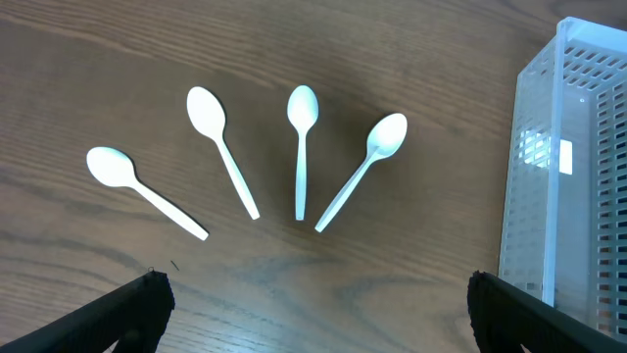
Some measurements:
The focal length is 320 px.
Given the plastic spoon located at (206, 111), is the white basket located at (564, 219) left or right of it in the image? -> Right
In the image, to move the plastic spoon located at (206, 111) to the white basket located at (564, 219), is the direction down or up? -> Down
